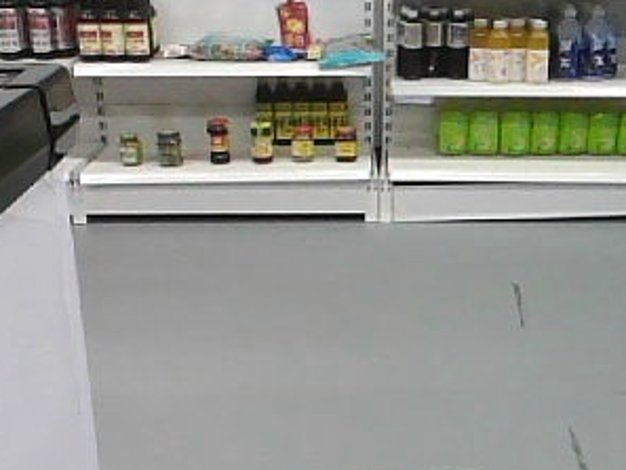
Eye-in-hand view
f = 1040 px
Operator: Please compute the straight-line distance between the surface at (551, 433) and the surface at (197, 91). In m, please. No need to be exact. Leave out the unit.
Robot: 2.0
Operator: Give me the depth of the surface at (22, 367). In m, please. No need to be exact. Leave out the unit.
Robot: 1.0
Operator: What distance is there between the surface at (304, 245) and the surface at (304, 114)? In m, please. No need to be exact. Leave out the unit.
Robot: 0.6
